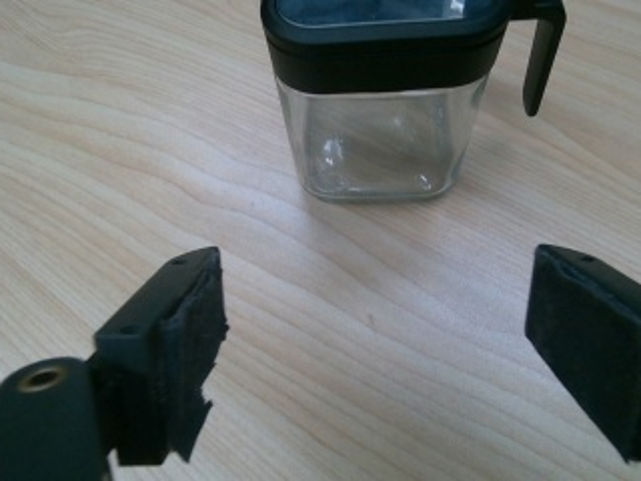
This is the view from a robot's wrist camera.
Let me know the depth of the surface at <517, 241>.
Around 7.1 in.
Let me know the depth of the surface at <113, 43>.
Around 10.4 in.
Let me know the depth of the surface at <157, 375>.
Around 2.7 in.
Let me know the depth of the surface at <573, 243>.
Around 7.0 in.
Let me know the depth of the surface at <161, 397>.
Around 2.7 in.
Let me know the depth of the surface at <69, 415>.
Around 2.2 in.
